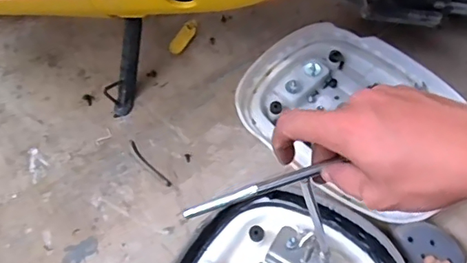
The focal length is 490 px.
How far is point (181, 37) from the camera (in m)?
0.885
